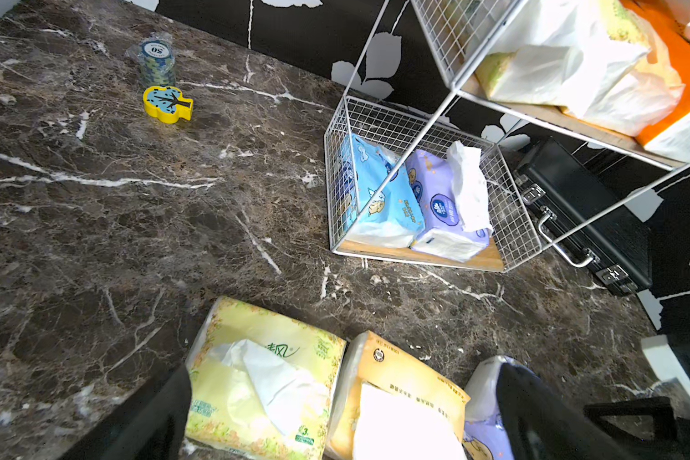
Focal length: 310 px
What's the horizontal offset of the floral pale-yellow pack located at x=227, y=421 from the tool tip in this view in meters? Answer: Left by 0.086m.
how much further forward from the jaw tips to the white tissue located at x=464, y=157
Use meters. Answer: Around 0.351m.
The white tissue located at x=464, y=157 - right of the hand or not? Answer: Yep.
how far ahead along the gripper direction is the floral pale-yellow pack
Use meters. Answer: Around 0.068m.
vertical distance from gripper axis to the floral pale-yellow pack (end-effector frame) in meters? Answer: Down by 0.137m.
